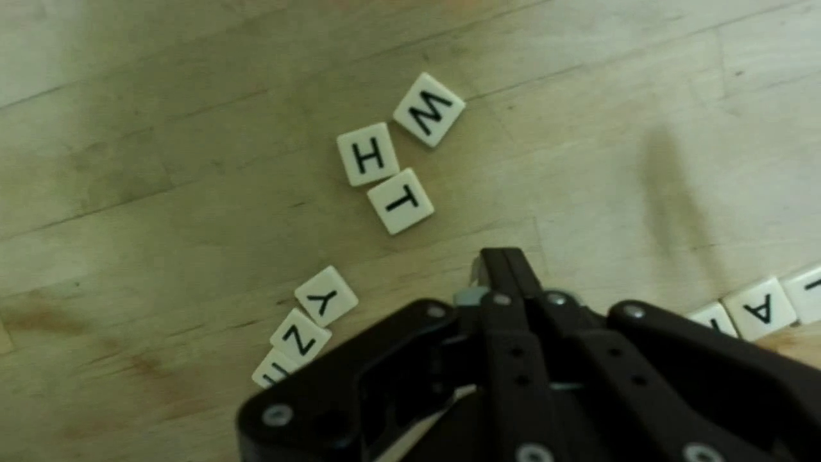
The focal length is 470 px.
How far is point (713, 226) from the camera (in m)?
0.166
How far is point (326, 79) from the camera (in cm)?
16.7
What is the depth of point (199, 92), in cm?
17.3
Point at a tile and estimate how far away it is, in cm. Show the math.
Location: (428, 110)
Endpoints: (411, 132), (445, 87)
Span in pixels = √((445 - 411)² + (132 - 87)²) = 56 px
Real span ≈ 1.9 cm
Distance from the camera = focal length · real span / span in pixels = 470 · 1.9 / 56 = 15.9 cm
